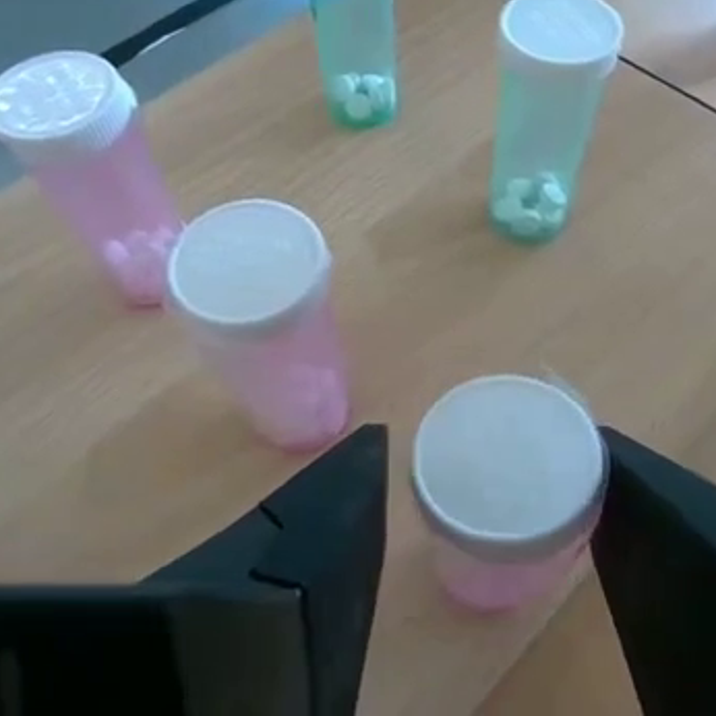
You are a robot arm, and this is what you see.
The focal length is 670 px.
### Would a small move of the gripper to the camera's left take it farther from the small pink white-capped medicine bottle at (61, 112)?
no

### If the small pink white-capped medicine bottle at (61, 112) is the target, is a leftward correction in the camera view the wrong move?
no

